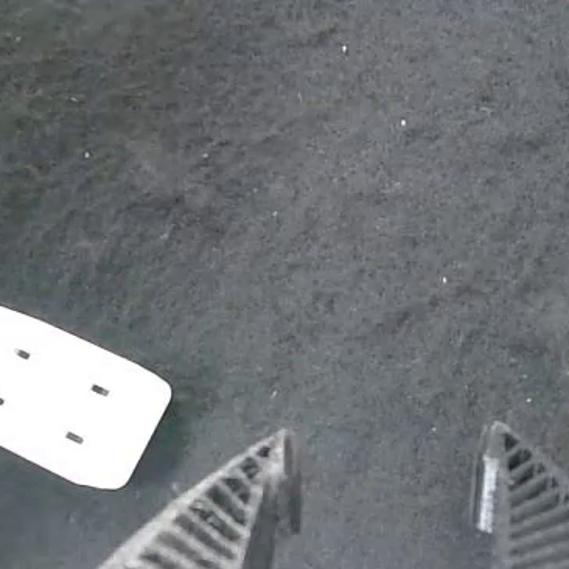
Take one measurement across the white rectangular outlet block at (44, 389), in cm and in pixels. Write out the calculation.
True size ≈ 3.0 cm
Edge pixels: (14, 451), (72, 334)
Size in the image = √((72 − 14)² + (451 − 334)²) = 131 px
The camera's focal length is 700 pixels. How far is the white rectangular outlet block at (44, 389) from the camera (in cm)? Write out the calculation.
Distance = focal length × true size / size in the image = 700 × 3.0 / 131 = 16.0 cm
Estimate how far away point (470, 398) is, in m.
0.179
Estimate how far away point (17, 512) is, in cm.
17.7
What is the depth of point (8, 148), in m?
0.194
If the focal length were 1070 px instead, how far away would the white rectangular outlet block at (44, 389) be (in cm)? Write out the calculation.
Distance = focal length × true size / size in the image = 1070 × 3.0 / 131 = 24.5 cm
